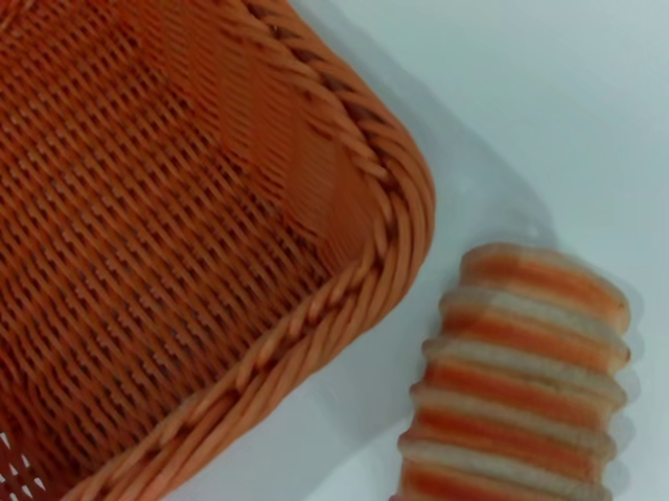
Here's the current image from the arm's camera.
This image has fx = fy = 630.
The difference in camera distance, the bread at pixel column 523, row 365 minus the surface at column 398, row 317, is -3.6 cm.
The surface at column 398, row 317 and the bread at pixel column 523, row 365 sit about 5.2 cm from each other.
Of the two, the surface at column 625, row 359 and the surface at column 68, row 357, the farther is the surface at column 68, row 357.
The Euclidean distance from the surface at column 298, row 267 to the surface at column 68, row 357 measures 9.9 cm.
